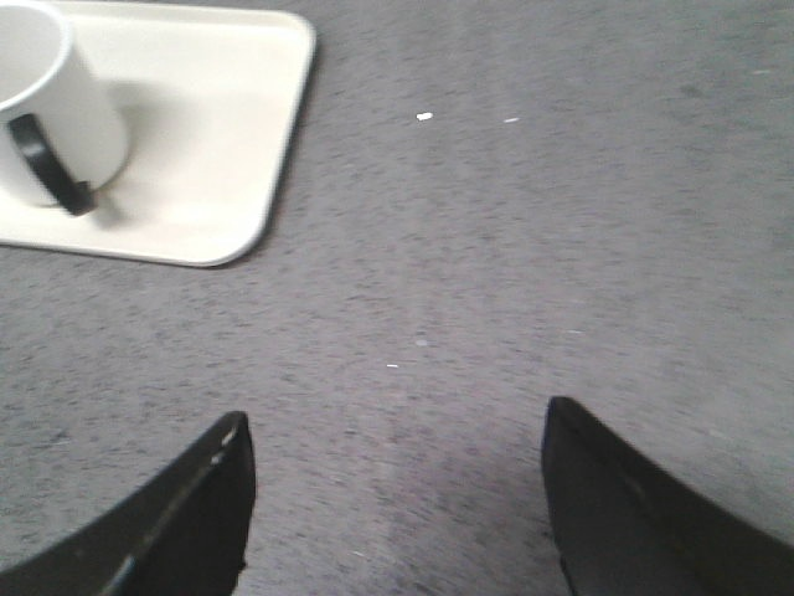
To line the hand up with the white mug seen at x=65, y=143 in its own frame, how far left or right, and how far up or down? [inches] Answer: Left: 7.5 inches / up: 0.9 inches
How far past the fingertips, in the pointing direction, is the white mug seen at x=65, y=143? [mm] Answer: 255 millimetres
